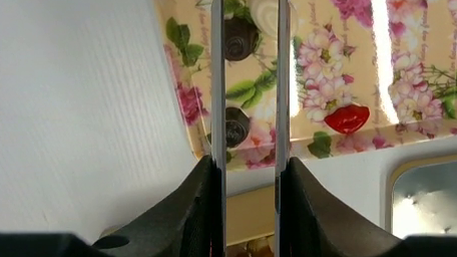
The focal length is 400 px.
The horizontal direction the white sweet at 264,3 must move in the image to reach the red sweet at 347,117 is right.
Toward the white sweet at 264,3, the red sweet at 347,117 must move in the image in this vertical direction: up.
